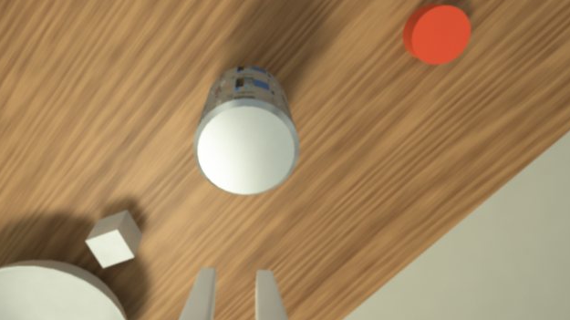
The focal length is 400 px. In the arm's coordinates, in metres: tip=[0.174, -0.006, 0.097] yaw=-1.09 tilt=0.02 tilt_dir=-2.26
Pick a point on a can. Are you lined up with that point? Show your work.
Can: pixel (246, 133)
Spot straight below the gripper: (242, 133)
Error right in the image ≈ 0.003 m
Error up in the image ≈ -0.001 m
Image right, in the arm's axes = (cos(yaw), sin(yaw)) = (cos(-1.09), sin(-1.09)) = (0.462, -0.887)
Image up, in the arm's axes = (-sin(yaw), cos(yaw)) = (0.887, 0.462)
Move = error right · image right + error up · image up = 0.003 · (0.462, -0.887) + (-0.001) · (0.887, 0.462) = (0.000, -0.003) m
New position = tip + move = (0.174, -0.006) + (0.000, -0.003) = (0.174, -0.009) m
Length of the move = √(0.000² + (-0.003)²) = 0.003 m
Lined up (within 0.02 m)? 0.003 < 0.02, so yes
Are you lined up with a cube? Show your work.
Cube: pixel (114, 239)
Spot straight below the gripper: (242, 133)
Error right in the image ≈ -0.118 m
Error up in the image ≈ -0.147 m
Image right, in the arm's axes = (cos(yaw), sin(yaw)) = (cos(-1.09), sin(-1.09)) = (0.462, -0.887)
Image up, in the arm's axes = (-sin(yaw), cos(yaw)) = (0.887, 0.462)
Move = error right · image right + error up · image up = -0.118 · (0.462, -0.887) + (-0.147) · (0.887, 0.462) = (-0.185, 0.037) m
New position = tip + move = (0.174, -0.006) + (-0.185, 0.037) = (-0.011, 0.031) m
Length of the move = √((-0.185)² + 0.037²) = 0.189 m
Lined up (within 0.02 m)? 0.189 ≥ 0.02, so no
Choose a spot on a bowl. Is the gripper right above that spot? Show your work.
Bowl: pixel (39, 310)
Spot straight below the gripper: (242, 133)
Error right in the image ≈ -0.222 m
Error up in the image ≈ -0.272 m
Image right, in the arm's axes = (cos(yaw), sin(yaw)) = (cos(-1.09), sin(-1.09)) = (0.462, -0.887)
Image up, in the arm's axes = (-sin(yaw), cos(yaw)) = (0.887, 0.462)
Move = error right · image right + error up · image up = -0.222 · (0.462, -0.887) + (-0.272) · (0.887, 0.462) = (-0.344, 0.071) m
New position = tip + move = (0.174, -0.006) + (-0.344, 0.071) = (-0.170, 0.065) m
Length of the move = √((-0.344)² + 0.071²) = 0.351 m
Lined up (within 0.02 m)? 0.351 ≥ 0.02, so no
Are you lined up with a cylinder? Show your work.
Cylinder: pixel (436, 33)
Spot straight below the gripper: (242, 133)
Error right in the image ≈ 0.159 m
Error up in the image ≈ 0.062 m
Image right, in the arm's axes = (cos(yaw), sin(yaw)) = (cos(-1.09), sin(-1.09)) = (0.462, -0.887)
Image up, in the arm's axes = (-sin(yaw), cos(yaw)) = (0.887, 0.462)
Move = error right · image right + error up · image up = 0.159 · (0.462, -0.887) + 0.062 · (0.887, 0.462) = (0.128, -0.112) m
New position = tip + move = (0.174, -0.006) + (0.128, -0.112) = (0.302, -0.118) m
Length of the move = √(0.128² + (-0.112)²) = 0.170 m
Lined up (within 0.02 m)? 0.170 ≥ 0.02, so no
